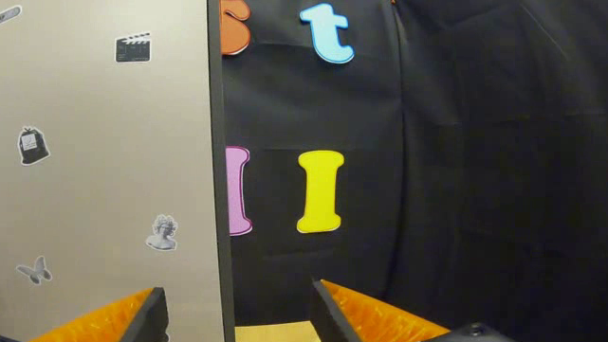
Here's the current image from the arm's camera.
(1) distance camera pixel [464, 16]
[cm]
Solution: 65.8 centimetres
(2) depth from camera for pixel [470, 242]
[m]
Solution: 0.671 metres
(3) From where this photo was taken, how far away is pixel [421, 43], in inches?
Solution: 33.1 inches
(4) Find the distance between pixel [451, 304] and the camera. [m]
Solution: 0.679 metres
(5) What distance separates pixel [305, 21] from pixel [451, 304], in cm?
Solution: 101.5 centimetres
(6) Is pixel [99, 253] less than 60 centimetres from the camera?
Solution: yes
